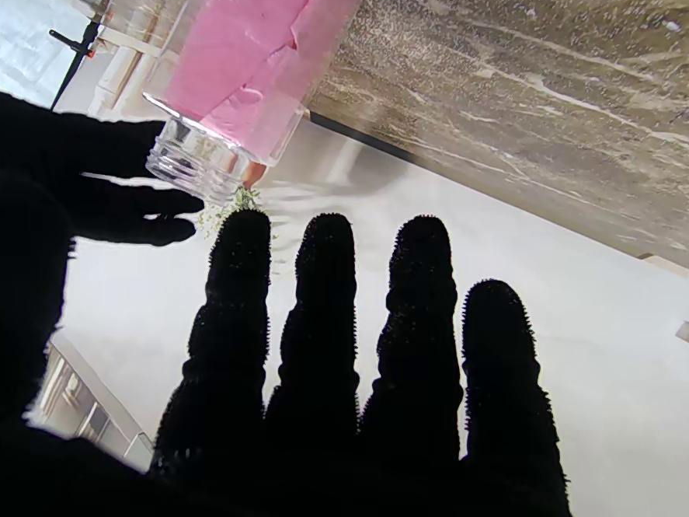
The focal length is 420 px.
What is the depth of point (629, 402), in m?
0.47
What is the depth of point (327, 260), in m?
0.12
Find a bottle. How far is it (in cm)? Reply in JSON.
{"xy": [269, 8], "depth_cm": 18.1}
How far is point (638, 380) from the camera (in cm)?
47.1
